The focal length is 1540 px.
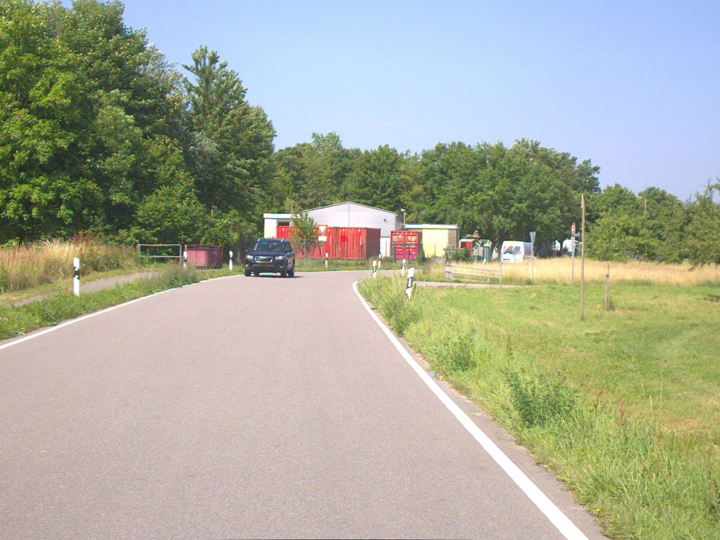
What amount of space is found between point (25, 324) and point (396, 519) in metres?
16.9

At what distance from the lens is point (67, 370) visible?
17730mm

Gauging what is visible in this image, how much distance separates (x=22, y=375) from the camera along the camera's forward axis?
17.0m

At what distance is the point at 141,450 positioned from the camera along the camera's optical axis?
11173 mm

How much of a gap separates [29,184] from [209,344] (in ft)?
177

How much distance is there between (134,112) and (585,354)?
1910 inches

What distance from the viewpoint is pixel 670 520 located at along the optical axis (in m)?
8.23

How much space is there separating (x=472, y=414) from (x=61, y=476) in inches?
207

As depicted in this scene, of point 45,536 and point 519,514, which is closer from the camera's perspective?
point 45,536

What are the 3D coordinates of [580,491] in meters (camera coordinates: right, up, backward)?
(1.36, -1.36, -9.52)

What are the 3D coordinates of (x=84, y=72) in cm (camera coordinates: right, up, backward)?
(-1345, 961, -7519)

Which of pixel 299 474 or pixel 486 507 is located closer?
pixel 486 507

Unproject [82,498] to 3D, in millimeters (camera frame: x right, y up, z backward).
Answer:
(-1591, -1304, -8828)

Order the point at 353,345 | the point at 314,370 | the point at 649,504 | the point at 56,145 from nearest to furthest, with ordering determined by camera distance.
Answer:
the point at 649,504 < the point at 314,370 < the point at 353,345 < the point at 56,145

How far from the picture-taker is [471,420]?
13.7 meters

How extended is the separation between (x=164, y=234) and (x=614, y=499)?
6844 centimetres

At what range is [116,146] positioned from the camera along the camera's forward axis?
256 feet

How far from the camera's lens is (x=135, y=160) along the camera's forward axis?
76108mm

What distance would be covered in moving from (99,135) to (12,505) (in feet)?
225

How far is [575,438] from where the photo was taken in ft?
35.7

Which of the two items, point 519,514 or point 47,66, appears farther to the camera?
point 47,66

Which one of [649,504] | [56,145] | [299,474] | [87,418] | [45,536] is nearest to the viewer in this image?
[45,536]

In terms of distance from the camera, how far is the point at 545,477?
1029 cm
